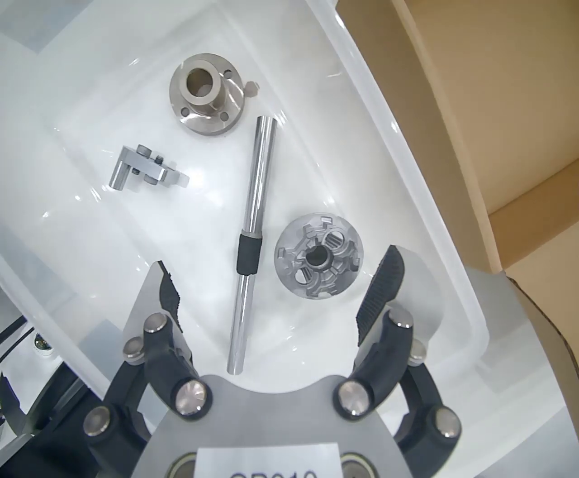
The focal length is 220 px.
- line length the ribbed hub at pixel (315,258) to the surface at (467,421): 30.7cm
- more distant of the ribbed hub at pixel (315,258) / the surface at (239,255): The surface at (239,255)
- the surface at (340,82) camera range: 17.7cm
- measured depth of the surface at (467,421): 24.2cm
- range to the surface at (396,203): 19.4cm
- the surface at (116,49) depth estimate: 16.5cm
